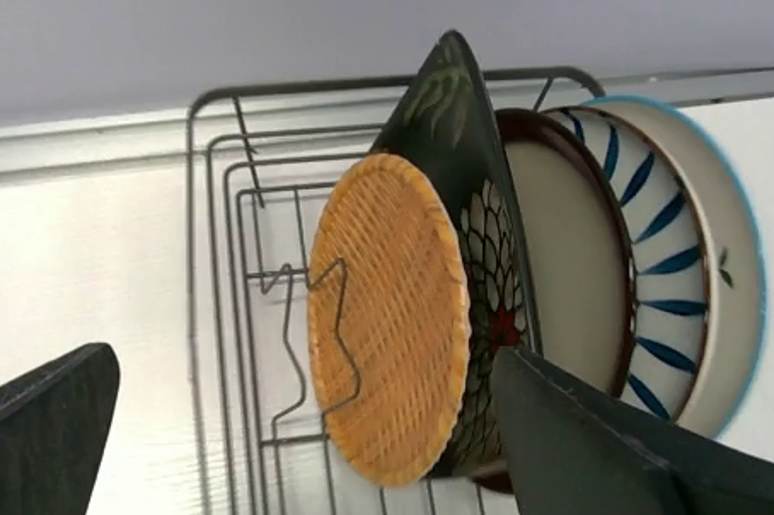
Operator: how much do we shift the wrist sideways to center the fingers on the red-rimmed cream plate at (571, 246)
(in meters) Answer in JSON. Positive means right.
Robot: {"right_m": 0.115}
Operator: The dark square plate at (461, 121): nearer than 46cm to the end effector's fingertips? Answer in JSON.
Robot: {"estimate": true}
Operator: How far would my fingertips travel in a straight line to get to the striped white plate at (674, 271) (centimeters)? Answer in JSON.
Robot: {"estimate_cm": 21.6}
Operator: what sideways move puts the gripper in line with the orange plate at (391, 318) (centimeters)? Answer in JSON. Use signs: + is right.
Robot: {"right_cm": 3.8}
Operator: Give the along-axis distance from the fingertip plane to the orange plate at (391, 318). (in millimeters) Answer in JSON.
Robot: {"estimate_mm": 128}
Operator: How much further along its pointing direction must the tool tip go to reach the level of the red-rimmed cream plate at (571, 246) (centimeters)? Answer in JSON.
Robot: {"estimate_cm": 12.2}
